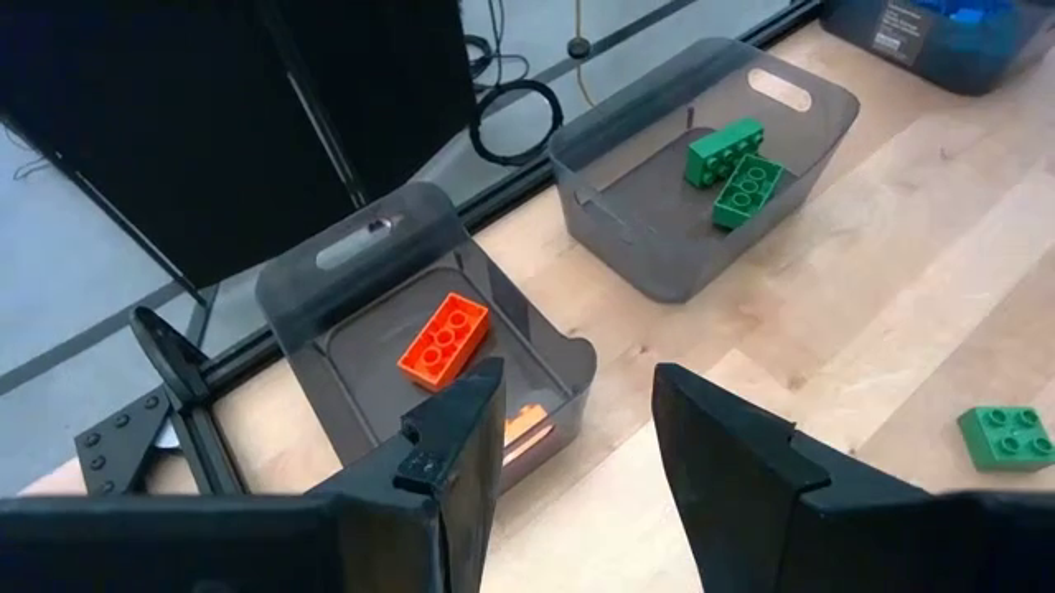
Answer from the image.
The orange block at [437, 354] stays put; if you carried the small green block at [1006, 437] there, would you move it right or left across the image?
left
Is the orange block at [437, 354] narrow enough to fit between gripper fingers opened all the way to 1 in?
no
